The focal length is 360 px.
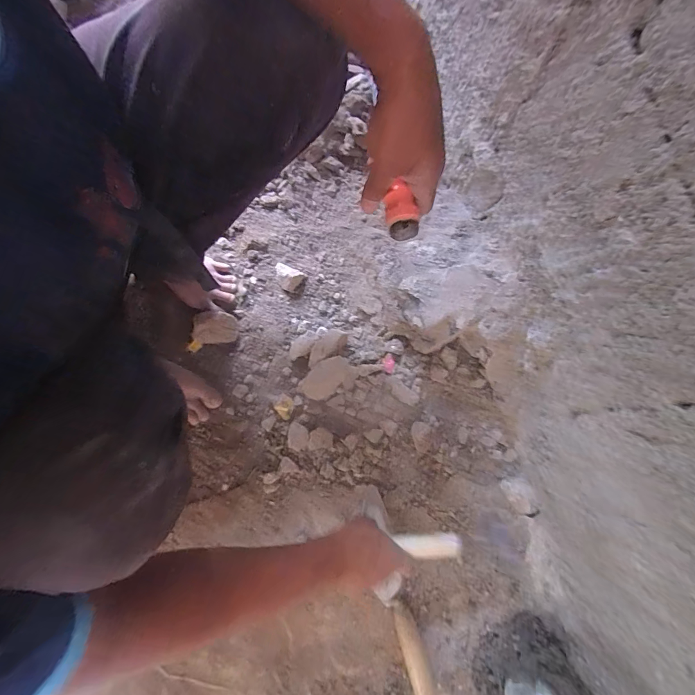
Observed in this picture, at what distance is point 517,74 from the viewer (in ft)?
1.33

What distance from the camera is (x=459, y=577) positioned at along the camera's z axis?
22.00 inches

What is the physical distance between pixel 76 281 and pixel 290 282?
0.42 meters

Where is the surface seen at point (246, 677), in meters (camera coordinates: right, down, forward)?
(-0.154, 0.501, 0.550)

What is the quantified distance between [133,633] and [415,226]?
1.397 ft

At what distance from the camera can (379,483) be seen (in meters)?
0.58

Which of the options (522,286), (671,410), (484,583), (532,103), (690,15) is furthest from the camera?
(484,583)

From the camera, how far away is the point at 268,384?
648mm

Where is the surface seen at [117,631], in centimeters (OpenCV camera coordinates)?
(-18.3, 22.6, 28.8)

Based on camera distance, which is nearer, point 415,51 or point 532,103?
point 415,51

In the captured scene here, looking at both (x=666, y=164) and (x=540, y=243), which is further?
(x=540, y=243)

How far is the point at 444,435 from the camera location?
0.60 metres

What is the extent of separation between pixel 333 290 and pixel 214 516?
42.7 cm

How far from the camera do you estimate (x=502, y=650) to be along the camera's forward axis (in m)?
0.54

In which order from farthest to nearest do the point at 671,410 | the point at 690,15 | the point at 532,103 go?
the point at 532,103 → the point at 671,410 → the point at 690,15

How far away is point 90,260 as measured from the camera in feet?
0.87

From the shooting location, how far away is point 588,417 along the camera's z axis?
399 mm

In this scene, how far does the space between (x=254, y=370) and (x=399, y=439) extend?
28.3cm

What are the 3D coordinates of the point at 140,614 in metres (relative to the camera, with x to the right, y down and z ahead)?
(-0.172, 0.222, 0.301)

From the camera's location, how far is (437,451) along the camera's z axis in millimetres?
593

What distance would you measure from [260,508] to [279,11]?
0.62 metres

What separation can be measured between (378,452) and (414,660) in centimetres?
30.8
